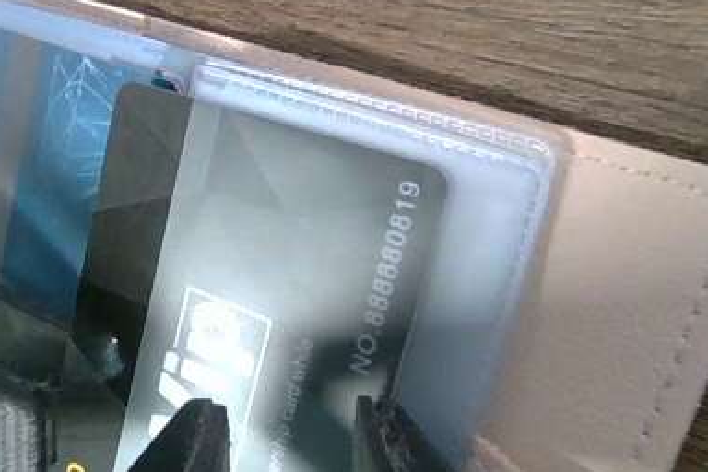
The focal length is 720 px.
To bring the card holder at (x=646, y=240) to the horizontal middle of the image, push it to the left.
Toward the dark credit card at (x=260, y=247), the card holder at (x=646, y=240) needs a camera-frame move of 1.8 inches to the left, 0.1 inches down and 0.8 inches forward.
